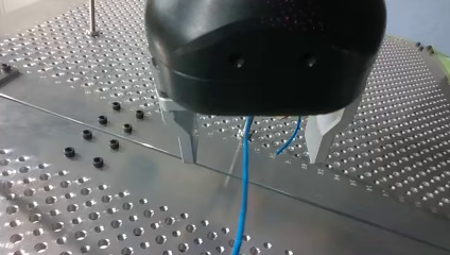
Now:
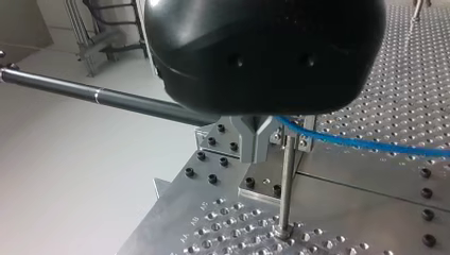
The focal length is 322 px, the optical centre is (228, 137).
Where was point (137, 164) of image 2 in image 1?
out of view
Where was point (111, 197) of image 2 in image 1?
out of view
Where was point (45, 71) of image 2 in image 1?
out of view
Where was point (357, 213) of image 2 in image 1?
[22, 128]
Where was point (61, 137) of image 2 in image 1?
out of view
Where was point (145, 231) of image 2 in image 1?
out of view
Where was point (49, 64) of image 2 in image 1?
out of view
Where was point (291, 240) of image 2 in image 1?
out of view
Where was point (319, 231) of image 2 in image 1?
out of view
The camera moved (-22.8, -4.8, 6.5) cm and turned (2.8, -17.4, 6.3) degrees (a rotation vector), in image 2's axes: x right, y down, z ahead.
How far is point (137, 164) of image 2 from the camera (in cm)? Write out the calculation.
Match in image 1: out of view, so can't triangulate
Depth by eye ≈ 139.3 cm
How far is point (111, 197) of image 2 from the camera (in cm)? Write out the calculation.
Match in image 1: out of view, so can't triangulate
Depth by eye ≈ 125.6 cm
